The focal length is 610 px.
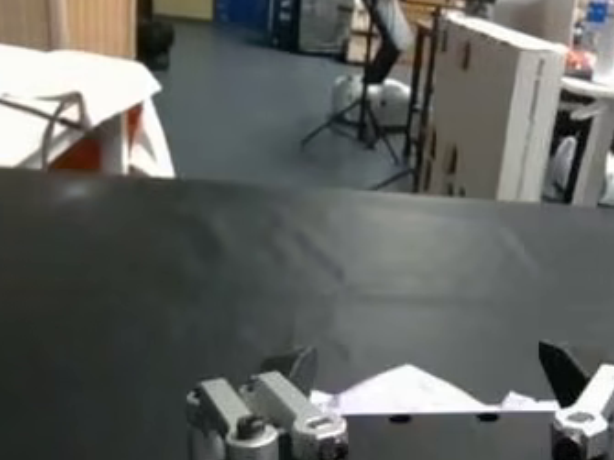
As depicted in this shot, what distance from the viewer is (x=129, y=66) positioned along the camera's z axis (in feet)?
3.61

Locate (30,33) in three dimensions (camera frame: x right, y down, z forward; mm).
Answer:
(-831, -599, 1975)

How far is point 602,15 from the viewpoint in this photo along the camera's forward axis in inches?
53.53

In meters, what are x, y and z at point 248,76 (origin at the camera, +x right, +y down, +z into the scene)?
(-0.442, -1.209, 4.838)

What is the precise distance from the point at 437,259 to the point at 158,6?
298.25 inches

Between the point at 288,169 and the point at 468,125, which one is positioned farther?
the point at 288,169

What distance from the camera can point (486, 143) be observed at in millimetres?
1417

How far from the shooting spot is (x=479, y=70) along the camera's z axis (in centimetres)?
147.2

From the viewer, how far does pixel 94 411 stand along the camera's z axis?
0.33m

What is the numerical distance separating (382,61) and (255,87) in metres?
1.22

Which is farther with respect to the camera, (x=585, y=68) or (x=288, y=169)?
(x=288, y=169)

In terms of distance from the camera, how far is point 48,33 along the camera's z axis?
196.9 cm

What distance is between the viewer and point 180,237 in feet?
1.66

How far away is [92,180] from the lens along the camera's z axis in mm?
597

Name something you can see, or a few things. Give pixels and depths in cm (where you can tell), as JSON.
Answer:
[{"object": "T-shirt", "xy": [404, 391]}, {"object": "black table", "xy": [96, 297], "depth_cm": 42.3}]

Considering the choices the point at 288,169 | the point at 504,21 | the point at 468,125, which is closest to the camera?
the point at 468,125

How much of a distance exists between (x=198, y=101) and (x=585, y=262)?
147.74 inches

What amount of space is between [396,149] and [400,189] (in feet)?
2.35
